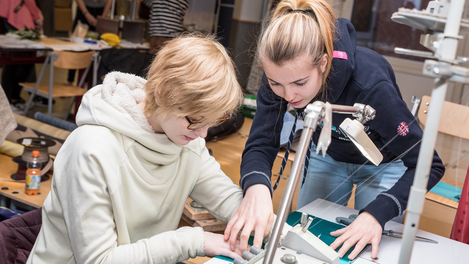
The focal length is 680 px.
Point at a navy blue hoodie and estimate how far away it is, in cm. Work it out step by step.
Pixel: (348, 91)
Edge pixels: (255, 118), (421, 130)
Size in the image = sqrt((421 - 255)**2 + (130 - 118)**2) = 166 px
Actual size ~ 43.9 cm
Depth = focal length * actual size / size in the image = 680 * 43.9 / 166 = 179.8 cm
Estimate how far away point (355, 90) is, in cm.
179.8
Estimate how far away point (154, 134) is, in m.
1.724
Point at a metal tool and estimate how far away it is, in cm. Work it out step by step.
Pixel: (397, 234)
Edge pixels: (338, 221), (437, 243)
Size in the image = sqrt((437 - 338)**2 + (243 - 221)**2) = 101 px
Actual size ~ 26.7 cm
Depth = focal length * actual size / size in the image = 680 * 26.7 / 101 = 179.8 cm
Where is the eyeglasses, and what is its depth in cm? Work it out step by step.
Pixel: (202, 124)
Edge pixels: (187, 125), (229, 118)
Size in the image = sqrt((229 - 187)**2 + (125 - 118)**2) = 43 px
Actual size ~ 10.4 cm
Depth = focal length * actual size / size in the image = 680 * 10.4 / 43 = 164.5 cm
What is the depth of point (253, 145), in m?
1.967
